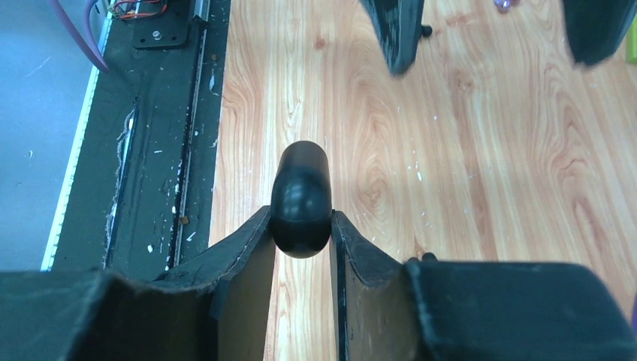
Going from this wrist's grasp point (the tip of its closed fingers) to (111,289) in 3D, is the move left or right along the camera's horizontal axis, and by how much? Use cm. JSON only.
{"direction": "left", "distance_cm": 1.7}

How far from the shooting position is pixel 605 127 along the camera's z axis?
0.328m

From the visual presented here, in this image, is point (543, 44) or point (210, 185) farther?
point (543, 44)

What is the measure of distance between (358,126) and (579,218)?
22.7cm

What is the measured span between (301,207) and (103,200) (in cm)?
30.7

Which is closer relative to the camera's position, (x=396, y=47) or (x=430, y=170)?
(x=396, y=47)

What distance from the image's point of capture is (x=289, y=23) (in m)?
0.402

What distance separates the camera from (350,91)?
1.190 ft

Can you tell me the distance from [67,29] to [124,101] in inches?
4.88

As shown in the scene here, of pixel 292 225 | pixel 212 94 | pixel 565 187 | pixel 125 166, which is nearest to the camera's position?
pixel 292 225

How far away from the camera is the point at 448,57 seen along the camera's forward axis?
1.212 feet

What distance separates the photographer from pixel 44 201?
0.339 m

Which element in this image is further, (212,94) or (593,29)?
(212,94)

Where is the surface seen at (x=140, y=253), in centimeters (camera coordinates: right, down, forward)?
(-17.2, 7.4, 31.6)

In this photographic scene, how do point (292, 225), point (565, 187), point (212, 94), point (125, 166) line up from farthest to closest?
point (212, 94) > point (125, 166) > point (565, 187) > point (292, 225)

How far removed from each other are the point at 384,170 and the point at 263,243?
234mm

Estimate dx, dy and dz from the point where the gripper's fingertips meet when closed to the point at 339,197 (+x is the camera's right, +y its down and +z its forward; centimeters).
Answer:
(3.0, 0.1, 17.3)

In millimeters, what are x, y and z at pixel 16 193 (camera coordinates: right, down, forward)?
(-322, 16, 344)

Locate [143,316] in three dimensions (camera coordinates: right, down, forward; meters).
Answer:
(-0.023, 0.018, 0.043)

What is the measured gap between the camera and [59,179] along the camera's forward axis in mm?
346

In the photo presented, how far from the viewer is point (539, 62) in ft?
1.179

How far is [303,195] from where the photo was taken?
0.389ft

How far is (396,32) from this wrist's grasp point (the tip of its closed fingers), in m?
0.086

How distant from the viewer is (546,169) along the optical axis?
31.8 cm

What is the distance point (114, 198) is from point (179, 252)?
0.090 meters

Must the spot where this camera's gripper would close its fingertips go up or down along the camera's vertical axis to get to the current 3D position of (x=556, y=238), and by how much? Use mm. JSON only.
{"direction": "down", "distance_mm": 37}

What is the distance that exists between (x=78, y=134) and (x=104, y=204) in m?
0.097
